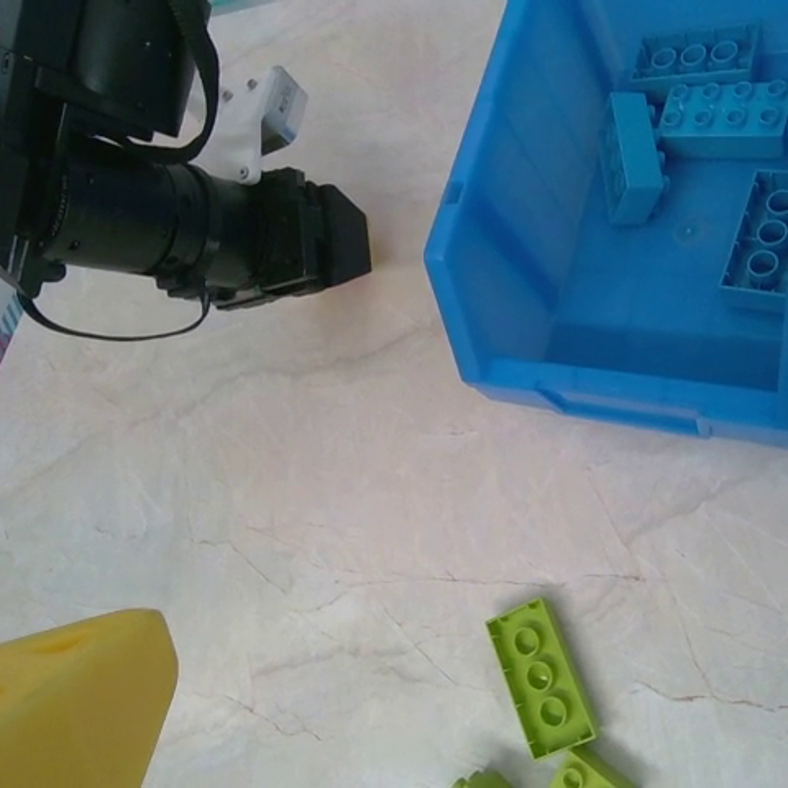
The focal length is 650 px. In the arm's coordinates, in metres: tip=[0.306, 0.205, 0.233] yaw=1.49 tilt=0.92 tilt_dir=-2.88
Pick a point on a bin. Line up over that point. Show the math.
Bin: pixel (652, 394)
Going straight down, the gripper lands at: (695, 650)
Error right in the image ≈ 0.002 m
Error up in the image ≈ 0.098 m
Image right, in the arm's axes = (cos(yaw), sin(yaw)) = (cos(1.49), sin(1.49)) = (0.081, 0.997)
Image up, in the arm's axes = (-sin(yaw), cos(yaw)) = (-0.997, 0.081)
Move = error right * image right + error up * image up = 0.002 * (0.081, 0.997) + 0.098 * (-0.997, 0.081) = (-0.098, 0.010) m
Goal = tip + move = (0.306, 0.205) + (-0.098, 0.010) = (0.208, 0.215) m
Distance to move = sqrt((-0.098)^2 + 0.010^2) = 0.099 m
Lined up already (within 0.02 m)? 0.099 >= 0.02, so no
